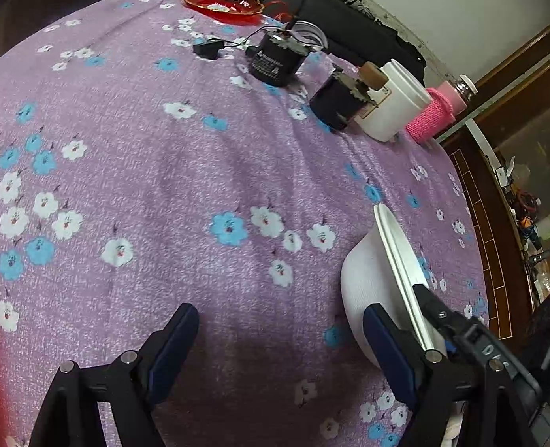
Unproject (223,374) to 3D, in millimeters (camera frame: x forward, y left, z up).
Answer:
(115, 30, -84)

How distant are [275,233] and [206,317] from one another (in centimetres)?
7.4

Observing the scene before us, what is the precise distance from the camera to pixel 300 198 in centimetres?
19.4

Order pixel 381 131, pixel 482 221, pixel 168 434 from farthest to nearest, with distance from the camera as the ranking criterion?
pixel 482 221
pixel 381 131
pixel 168 434

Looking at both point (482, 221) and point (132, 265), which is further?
point (482, 221)

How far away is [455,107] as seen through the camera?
0.329 metres

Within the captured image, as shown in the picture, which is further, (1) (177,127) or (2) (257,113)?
(2) (257,113)

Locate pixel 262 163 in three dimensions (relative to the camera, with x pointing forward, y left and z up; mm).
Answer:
(191, 10, 48)

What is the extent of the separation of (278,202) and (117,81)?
0.623 feet

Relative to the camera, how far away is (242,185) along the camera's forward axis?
174 millimetres

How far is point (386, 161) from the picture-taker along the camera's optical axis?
0.995 feet

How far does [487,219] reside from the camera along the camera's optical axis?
2.420ft

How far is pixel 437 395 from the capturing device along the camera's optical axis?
4.7cm

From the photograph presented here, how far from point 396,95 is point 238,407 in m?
0.355

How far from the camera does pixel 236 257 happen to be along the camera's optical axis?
150mm

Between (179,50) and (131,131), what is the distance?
0.494 ft

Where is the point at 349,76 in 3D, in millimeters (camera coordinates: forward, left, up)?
(256, -92, 187)

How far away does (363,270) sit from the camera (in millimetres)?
144

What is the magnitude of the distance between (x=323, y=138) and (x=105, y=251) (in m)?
0.228

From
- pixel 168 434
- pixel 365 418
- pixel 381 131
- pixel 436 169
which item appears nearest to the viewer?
pixel 168 434

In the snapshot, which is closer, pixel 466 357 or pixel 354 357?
pixel 466 357

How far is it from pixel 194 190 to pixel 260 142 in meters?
0.078

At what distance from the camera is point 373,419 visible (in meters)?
0.139
